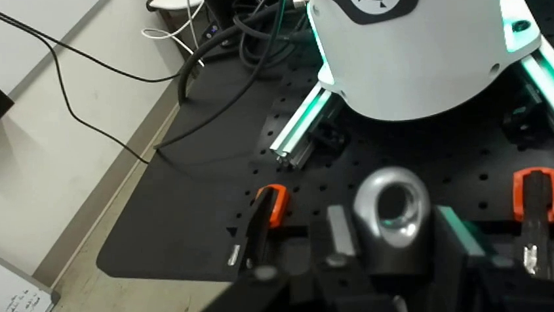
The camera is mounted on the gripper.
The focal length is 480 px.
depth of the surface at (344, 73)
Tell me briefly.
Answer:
The depth is 39cm.
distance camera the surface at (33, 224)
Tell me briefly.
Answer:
The surface at (33, 224) sits about 160cm away.
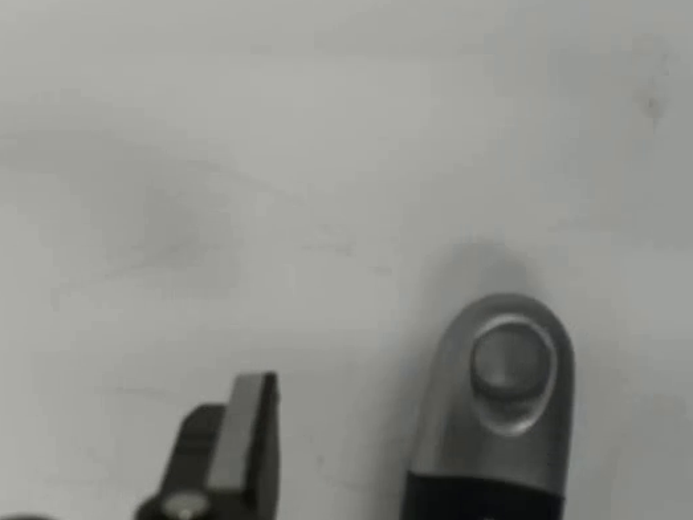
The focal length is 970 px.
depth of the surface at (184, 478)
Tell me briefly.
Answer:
The depth is 12cm.
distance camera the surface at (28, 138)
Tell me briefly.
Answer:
The surface at (28, 138) sits about 17cm away.
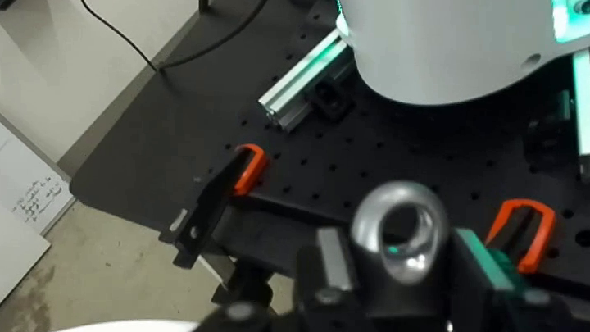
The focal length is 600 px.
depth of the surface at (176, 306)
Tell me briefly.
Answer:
The depth is 142cm.
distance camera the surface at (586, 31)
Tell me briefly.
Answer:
The surface at (586, 31) sits about 36cm away.
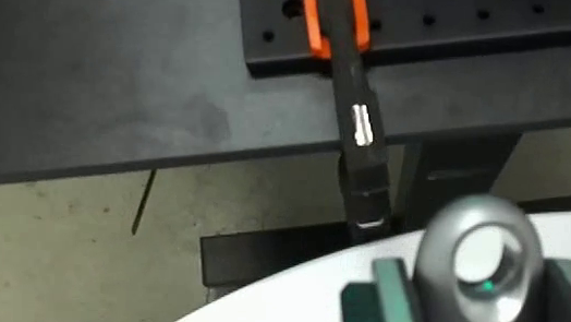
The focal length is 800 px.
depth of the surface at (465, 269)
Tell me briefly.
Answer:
The depth is 16cm.
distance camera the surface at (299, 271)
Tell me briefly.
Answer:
The surface at (299, 271) sits about 42cm away.
